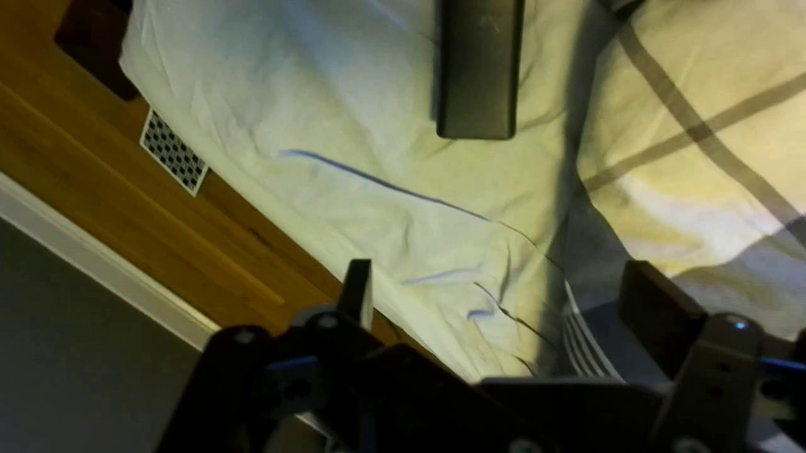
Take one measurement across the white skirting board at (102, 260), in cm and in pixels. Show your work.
Real span ≈ 10.4 cm
Endpoints: (90, 277), (110, 249)
Span in the image = √((110 − 90)² + (277 − 249)²) = 34 px
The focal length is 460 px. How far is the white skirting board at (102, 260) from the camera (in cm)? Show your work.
Distance from the camera = focal length × real span / span in the image = 460 × 10.4 / 34 = 140.7 cm
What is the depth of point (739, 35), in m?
0.198
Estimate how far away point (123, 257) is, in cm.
150.8
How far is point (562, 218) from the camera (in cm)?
35.3
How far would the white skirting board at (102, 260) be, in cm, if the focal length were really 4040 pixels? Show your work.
Distance from the camera = focal length × real span / span in the image = 4040 × 10.4 / 34 = 1235.8 cm
